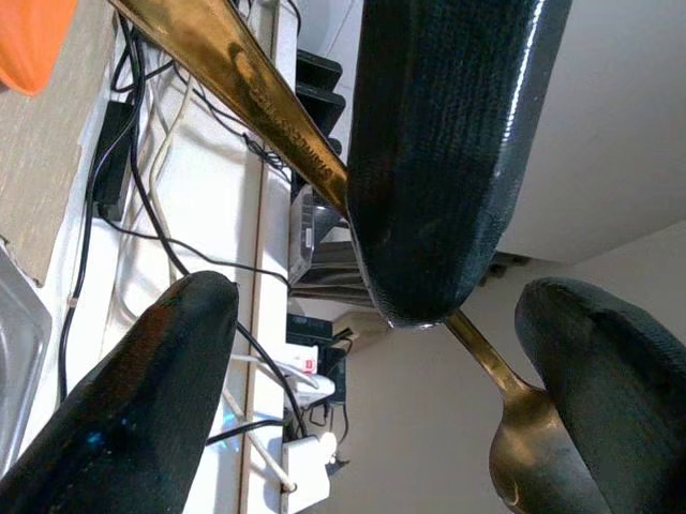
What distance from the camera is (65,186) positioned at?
38.5 cm

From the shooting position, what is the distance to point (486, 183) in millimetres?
62

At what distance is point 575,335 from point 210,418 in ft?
0.234

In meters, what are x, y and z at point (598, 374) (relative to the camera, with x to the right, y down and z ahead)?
(0.043, 0.021, 0.071)

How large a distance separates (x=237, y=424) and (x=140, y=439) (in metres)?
0.477

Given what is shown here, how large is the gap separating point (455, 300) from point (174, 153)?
0.593 m

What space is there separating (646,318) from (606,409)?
0.054 feet

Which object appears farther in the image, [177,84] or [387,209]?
[177,84]

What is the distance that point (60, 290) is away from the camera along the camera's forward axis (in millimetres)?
422

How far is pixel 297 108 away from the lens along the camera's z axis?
0.090m

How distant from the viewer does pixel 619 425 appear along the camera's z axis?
0.067 metres

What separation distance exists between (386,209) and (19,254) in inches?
13.17

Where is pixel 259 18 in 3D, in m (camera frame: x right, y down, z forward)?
(-0.151, -0.431, 0.790)

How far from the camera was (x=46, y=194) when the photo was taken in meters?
0.340

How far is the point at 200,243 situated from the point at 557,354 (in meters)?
0.528

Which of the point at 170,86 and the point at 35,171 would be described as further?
the point at 170,86

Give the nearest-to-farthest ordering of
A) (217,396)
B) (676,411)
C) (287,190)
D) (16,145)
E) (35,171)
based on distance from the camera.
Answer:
1. (676,411)
2. (217,396)
3. (16,145)
4. (35,171)
5. (287,190)

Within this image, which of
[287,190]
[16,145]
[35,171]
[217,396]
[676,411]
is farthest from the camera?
[287,190]

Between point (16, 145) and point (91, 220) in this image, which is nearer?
point (16, 145)

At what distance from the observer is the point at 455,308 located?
8.2 cm

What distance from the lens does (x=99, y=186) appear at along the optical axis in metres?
0.476

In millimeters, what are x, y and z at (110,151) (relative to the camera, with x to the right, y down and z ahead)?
(-265, -114, 491)

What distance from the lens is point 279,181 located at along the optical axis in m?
0.627
